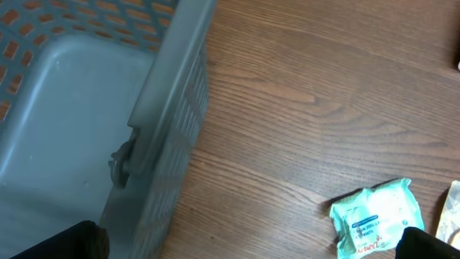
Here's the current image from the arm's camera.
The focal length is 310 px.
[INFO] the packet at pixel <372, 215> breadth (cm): 7
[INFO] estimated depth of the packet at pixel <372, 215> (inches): 14
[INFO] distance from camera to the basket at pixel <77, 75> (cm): 40
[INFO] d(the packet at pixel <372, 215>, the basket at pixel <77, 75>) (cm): 41
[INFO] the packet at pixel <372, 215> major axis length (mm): 104
